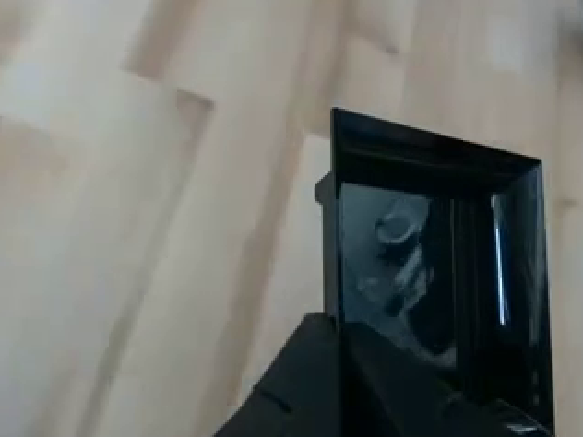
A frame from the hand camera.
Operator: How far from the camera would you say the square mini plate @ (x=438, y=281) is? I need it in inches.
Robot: 5.1 in, roughly.
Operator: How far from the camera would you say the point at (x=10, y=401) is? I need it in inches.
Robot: 7.4 in, roughly.
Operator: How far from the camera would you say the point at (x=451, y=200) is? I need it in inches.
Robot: 5.3 in, roughly.
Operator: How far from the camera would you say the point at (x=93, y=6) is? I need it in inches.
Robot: 11.1 in, roughly.
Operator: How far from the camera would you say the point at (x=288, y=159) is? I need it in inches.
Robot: 10.5 in, roughly.
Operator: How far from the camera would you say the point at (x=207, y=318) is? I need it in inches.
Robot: 8.6 in, roughly.
